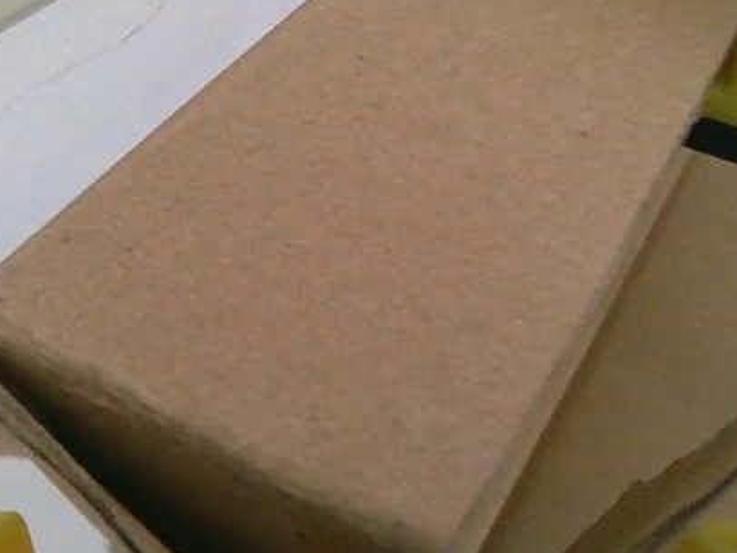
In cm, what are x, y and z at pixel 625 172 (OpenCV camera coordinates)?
(2.5, -1.0, 7.2)

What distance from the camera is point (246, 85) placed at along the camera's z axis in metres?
0.085

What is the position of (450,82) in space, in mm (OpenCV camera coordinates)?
(9, -22, 82)

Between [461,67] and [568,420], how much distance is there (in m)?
0.172

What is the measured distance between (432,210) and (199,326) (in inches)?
0.99

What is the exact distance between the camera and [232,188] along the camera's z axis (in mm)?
75

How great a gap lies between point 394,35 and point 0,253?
0.254 metres

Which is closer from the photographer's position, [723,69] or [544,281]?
[544,281]

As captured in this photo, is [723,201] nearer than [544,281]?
No

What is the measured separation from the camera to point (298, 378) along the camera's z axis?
0.198 ft

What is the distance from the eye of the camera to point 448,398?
0.058 metres

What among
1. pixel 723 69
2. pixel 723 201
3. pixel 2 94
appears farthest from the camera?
pixel 2 94

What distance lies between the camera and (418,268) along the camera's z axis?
0.217 feet

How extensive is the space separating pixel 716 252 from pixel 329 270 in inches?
9.51

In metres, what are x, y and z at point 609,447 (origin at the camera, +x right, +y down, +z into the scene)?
(0.074, 0.053, 0.224)

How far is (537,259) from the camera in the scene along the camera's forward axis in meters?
0.066

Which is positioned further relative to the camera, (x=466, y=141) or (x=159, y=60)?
(x=159, y=60)

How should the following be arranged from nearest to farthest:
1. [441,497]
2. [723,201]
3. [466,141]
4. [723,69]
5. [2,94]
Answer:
[441,497] → [466,141] → [723,69] → [723,201] → [2,94]

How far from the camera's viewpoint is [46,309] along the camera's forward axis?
0.220ft

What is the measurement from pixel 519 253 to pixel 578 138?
17 millimetres

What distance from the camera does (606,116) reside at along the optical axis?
0.253 feet

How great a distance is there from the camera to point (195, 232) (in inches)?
2.81

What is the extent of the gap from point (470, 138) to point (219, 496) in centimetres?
4.4
